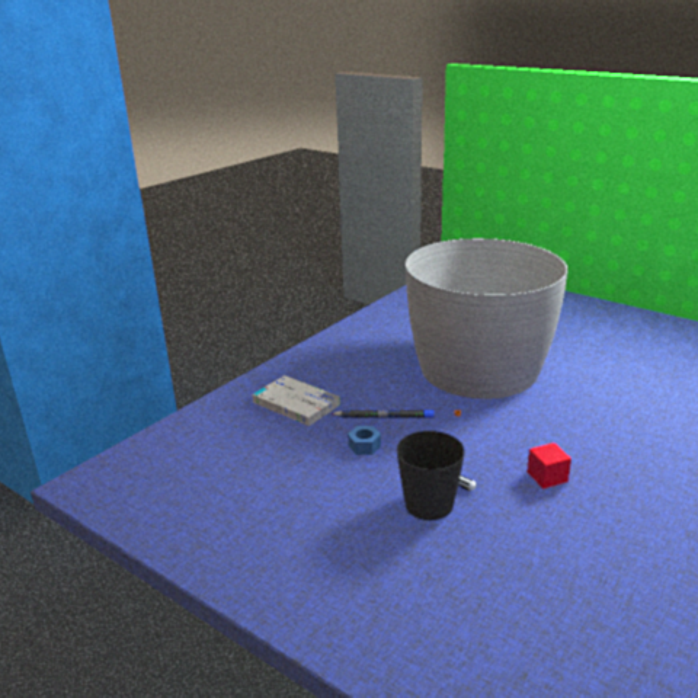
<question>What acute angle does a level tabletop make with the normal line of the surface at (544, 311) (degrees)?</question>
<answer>4</answer>
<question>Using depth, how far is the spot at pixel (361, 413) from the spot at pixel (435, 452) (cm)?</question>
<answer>19</answer>
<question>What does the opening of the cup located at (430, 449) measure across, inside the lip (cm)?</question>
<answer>8</answer>
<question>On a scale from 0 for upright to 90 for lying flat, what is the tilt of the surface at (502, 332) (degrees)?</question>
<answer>5</answer>
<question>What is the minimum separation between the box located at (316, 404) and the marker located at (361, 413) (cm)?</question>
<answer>1</answer>
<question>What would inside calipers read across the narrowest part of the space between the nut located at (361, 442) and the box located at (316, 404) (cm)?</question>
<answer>7</answer>
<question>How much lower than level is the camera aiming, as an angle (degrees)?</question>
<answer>27</answer>
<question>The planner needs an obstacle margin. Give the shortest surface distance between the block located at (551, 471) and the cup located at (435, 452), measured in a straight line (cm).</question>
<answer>11</answer>
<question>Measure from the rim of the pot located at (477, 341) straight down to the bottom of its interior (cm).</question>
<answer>18</answer>
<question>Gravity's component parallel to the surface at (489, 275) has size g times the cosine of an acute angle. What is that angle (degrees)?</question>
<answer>5</answer>
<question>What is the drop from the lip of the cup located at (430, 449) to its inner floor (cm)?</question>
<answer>8</answer>
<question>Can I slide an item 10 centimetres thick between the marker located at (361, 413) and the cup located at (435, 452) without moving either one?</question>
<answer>yes</answer>
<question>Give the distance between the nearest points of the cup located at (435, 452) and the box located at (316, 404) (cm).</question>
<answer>20</answer>
